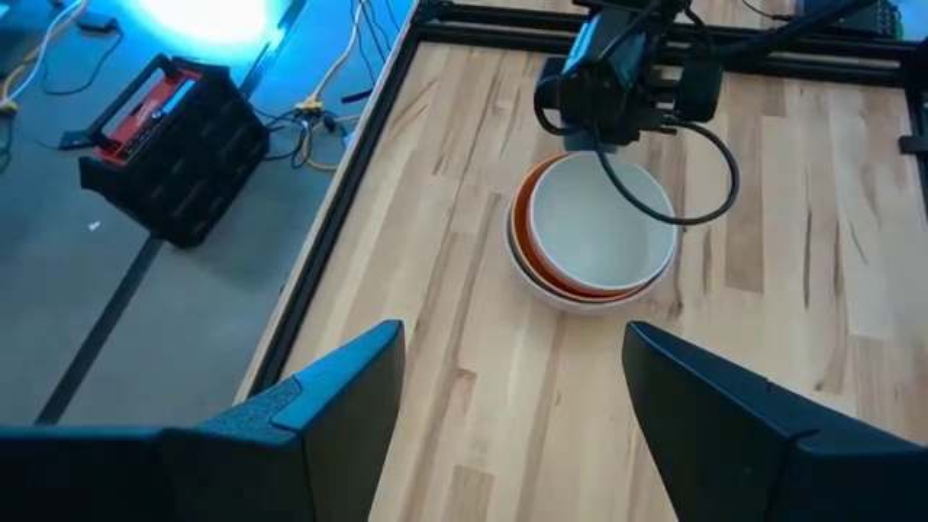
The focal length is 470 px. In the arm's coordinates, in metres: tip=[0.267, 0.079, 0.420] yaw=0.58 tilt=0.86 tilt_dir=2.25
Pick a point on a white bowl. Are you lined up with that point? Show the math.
White bowl: pixel (598, 229)
Spot straight below the gripper: (530, 483)
Error right in the picture ~ 0.089 m
Error up in the picture ~ 0.240 m
Picture right, in the arm's axes = (cos(yaw), sin(yaw)) = (cos(0.58), sin(0.58)) = (0.836, 0.548)
Picture up, in the arm's axes = (-sin(yaw), cos(yaw)) = (-0.548, 0.836)
Move = error right * picture right + error up * picture up = 0.089 * (0.836, 0.548) + 0.240 * (-0.548, 0.836) = (-0.057, 0.249) m
Target = tip + move = (0.267, 0.079) + (-0.057, 0.249) = (0.210, 0.328) m
Length of the move = sqrt((-0.057)**2 + 0.249**2) = 0.255 m
Lined up (within 0.02 m)? 0.255 >= 0.02, so no
